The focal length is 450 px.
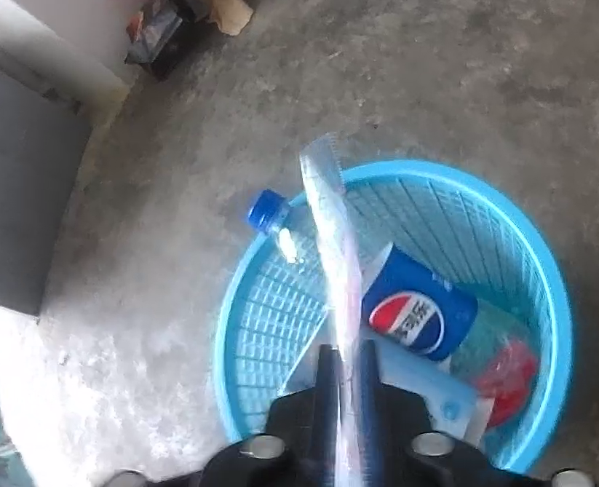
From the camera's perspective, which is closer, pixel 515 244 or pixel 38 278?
pixel 515 244

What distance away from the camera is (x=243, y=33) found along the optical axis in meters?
0.88

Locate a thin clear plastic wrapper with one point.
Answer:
[335, 252]

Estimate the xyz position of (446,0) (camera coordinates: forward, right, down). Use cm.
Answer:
(60.1, 22.0, -38.3)

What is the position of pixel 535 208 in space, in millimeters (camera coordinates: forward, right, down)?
(430, 249, -38)

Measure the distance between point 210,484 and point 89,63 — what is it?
121.2 cm

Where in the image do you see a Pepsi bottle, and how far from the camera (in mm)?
(419, 314), 293 mm

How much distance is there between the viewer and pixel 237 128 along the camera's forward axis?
761 mm

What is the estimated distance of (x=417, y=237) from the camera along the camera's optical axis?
347 millimetres

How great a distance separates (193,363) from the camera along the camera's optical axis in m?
0.64

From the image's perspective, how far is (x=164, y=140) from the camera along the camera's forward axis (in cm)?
89.2

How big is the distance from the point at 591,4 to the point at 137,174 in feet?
2.91

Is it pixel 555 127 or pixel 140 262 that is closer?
pixel 555 127

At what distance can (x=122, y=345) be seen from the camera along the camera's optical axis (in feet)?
2.47

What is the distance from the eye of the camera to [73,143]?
44.32 inches

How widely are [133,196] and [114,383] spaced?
1.244ft

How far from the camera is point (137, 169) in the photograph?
3.024 ft

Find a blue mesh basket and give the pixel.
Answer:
(481,208)

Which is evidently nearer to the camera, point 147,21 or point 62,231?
point 147,21

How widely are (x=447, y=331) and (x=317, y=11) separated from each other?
683 millimetres
